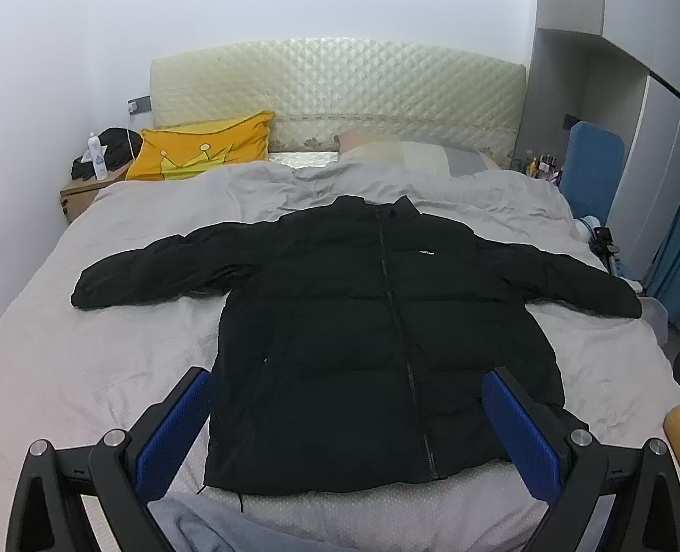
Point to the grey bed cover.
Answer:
(69, 353)

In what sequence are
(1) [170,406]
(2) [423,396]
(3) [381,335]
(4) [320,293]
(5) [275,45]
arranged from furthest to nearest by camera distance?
1. (5) [275,45]
2. (4) [320,293]
3. (3) [381,335]
4. (2) [423,396]
5. (1) [170,406]

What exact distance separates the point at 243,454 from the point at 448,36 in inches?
63.69

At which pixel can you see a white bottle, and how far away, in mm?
[96, 158], 1045 mm

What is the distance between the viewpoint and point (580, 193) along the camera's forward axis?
1.023m

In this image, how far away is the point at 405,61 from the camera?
1116mm

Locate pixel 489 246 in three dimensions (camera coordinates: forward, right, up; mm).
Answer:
(725, 365, 73)

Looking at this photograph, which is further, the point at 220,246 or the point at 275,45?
the point at 275,45

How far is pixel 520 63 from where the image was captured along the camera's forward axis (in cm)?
112.0

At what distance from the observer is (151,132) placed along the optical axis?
116.4cm

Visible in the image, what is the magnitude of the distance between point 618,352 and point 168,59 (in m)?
1.897

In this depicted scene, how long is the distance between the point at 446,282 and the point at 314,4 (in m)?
1.289

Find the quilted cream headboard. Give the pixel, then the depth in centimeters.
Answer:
(339, 88), 120.2 centimeters

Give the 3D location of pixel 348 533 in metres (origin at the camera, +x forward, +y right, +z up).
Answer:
(0.303, 0.008, -0.318)

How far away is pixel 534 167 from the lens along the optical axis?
1.310 meters

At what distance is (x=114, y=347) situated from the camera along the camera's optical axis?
493 mm

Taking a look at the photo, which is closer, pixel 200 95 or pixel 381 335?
pixel 381 335

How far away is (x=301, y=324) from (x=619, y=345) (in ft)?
2.278

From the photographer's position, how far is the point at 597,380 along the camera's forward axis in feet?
1.456

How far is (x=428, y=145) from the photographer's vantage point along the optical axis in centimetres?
114.1

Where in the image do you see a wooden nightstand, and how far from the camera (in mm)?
(78, 194), 1091 mm

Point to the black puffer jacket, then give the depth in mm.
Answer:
[381, 337], 485 mm

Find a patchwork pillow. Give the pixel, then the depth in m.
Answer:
(407, 153), 1.104 m
